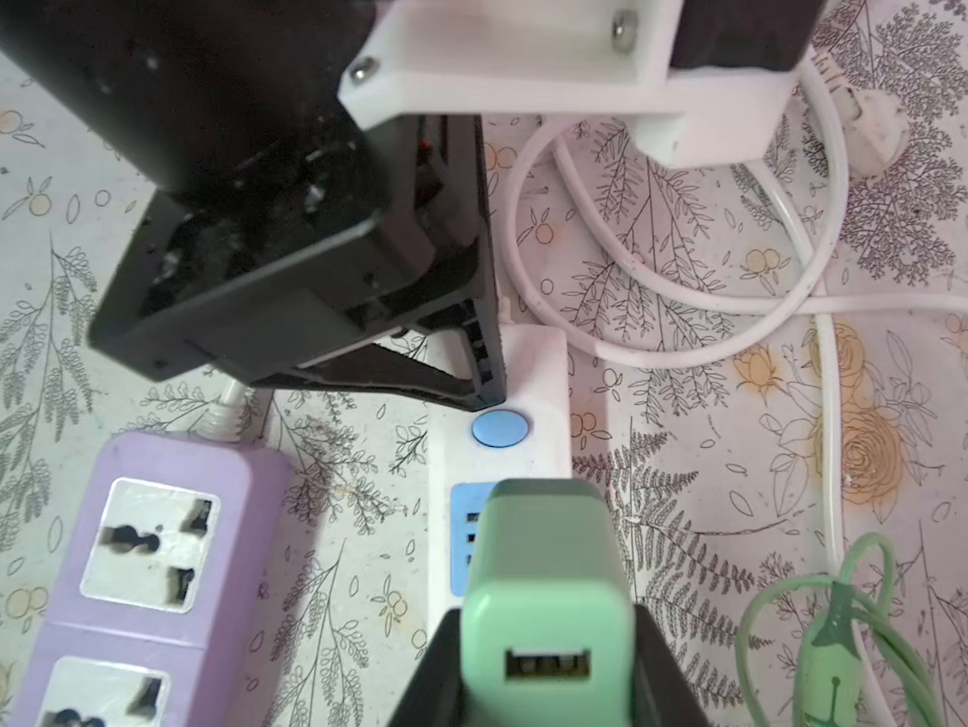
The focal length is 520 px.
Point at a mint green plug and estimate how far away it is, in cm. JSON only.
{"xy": [548, 605], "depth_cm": 7.4}
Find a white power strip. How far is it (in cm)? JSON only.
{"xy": [465, 463], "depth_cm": 19.7}
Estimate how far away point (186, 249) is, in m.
0.095
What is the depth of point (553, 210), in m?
0.232
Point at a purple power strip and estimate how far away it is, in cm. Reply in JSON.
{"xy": [180, 648], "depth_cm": 16.1}
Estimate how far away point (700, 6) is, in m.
0.076
